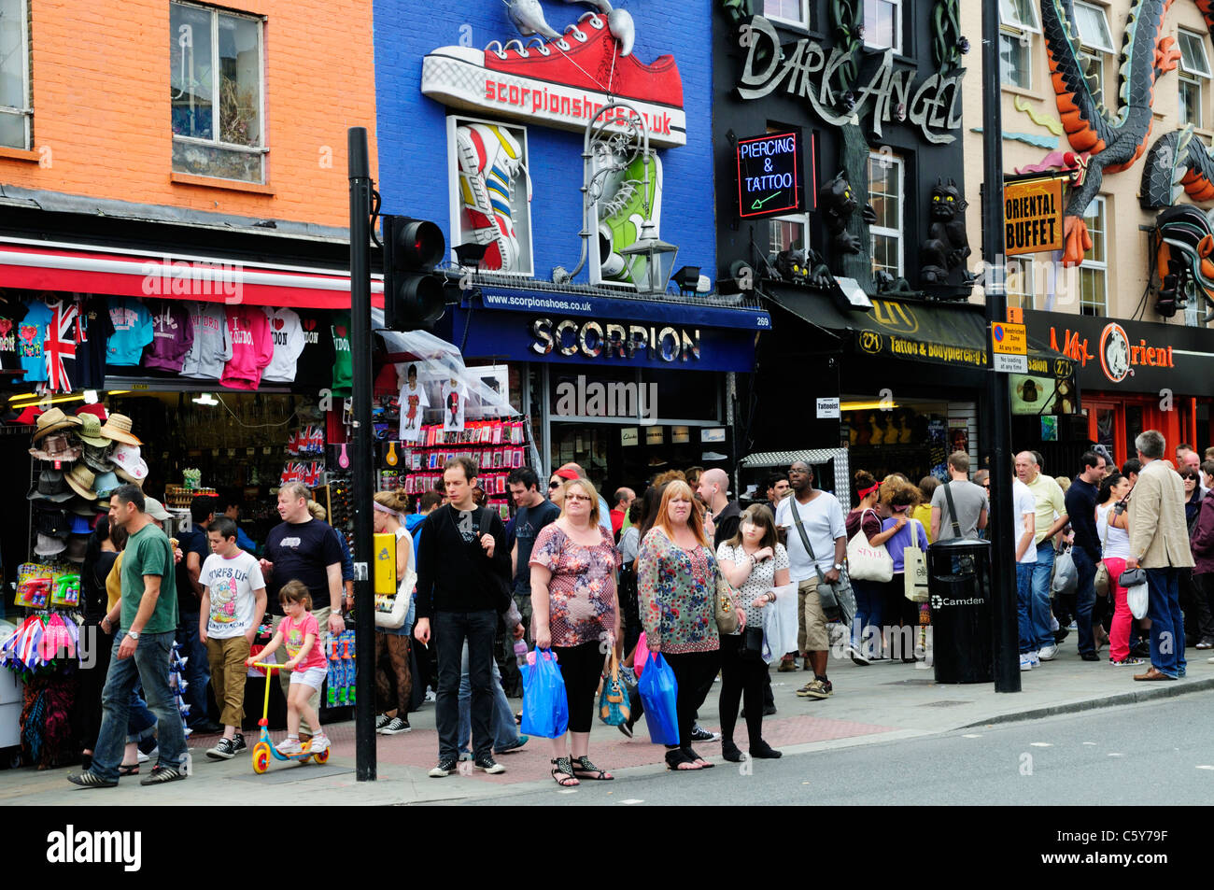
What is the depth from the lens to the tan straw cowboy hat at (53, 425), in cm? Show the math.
Edges: (32, 439), (82, 421)
True span parallel to the image plane ≈ 39.7 cm
Span in the image = √((82 − 32)² + (439 − 421)²) = 53 px
Focal length ≈ 1470 px
Depth = focal length × true span ÷ span in the image = 1470 × 39.7 ÷ 53 = 1101.1 cm
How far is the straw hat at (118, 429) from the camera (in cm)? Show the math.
Edges: (100, 431), (142, 443)
True span parallel to the image plane ≈ 34.3 cm
Span in the image = √((142 − 100)² + (443 − 431)²) = 44 px
Depth = focal length × true span ÷ span in the image = 1470 × 34.3 ÷ 44 = 1145.9 cm
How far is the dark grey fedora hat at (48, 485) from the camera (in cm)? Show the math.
Edges: (28, 494), (74, 494)
True span parallel to the image plane ≈ 35.3 cm
Span in the image = 74 − 28 = 46 px
Depth = focal length × true span ÷ span in the image = 1470 × 35.3 ÷ 46 = 1128.1 cm
